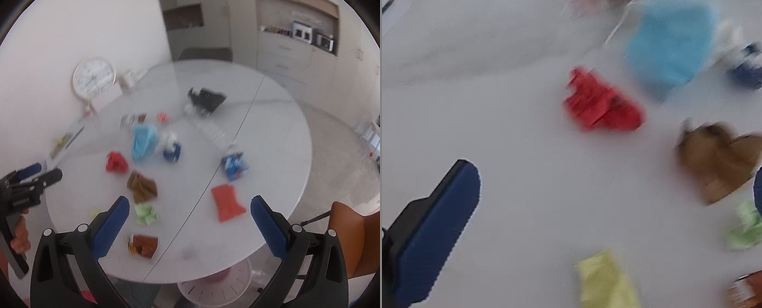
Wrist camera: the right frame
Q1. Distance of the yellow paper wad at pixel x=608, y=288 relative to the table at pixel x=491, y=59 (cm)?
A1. 28.5

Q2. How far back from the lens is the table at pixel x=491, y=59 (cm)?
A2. 38.5

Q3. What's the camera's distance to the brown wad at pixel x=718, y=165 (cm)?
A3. 28.0

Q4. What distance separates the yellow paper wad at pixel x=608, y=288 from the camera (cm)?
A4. 25.2

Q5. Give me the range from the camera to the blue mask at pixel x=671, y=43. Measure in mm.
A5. 307

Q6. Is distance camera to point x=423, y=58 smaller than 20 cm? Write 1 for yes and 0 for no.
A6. 0

